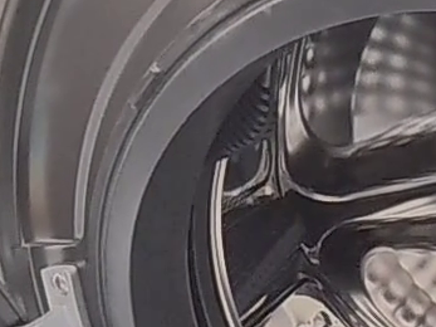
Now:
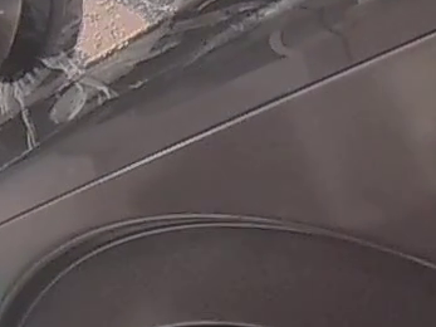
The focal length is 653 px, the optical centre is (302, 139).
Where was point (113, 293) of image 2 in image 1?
out of view
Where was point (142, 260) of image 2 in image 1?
out of view
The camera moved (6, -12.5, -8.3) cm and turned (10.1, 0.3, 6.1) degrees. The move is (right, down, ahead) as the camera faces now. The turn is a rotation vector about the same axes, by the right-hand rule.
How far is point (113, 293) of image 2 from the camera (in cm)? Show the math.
Match in image 1: out of view, so can't triangulate
Depth ≈ 28.5 cm
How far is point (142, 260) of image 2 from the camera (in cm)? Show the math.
Match in image 1: out of view, so can't triangulate
Depth ≈ 26.9 cm
